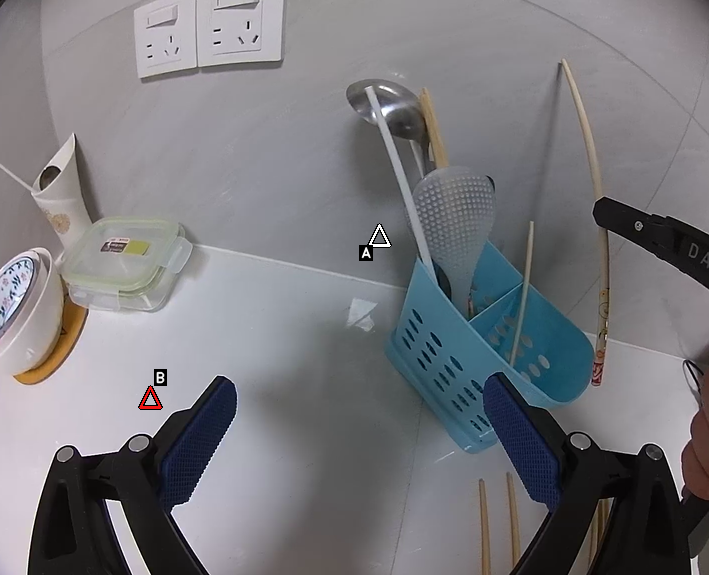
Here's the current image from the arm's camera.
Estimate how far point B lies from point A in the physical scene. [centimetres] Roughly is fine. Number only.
30

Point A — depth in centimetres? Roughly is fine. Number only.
33

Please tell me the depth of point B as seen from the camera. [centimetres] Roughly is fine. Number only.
25

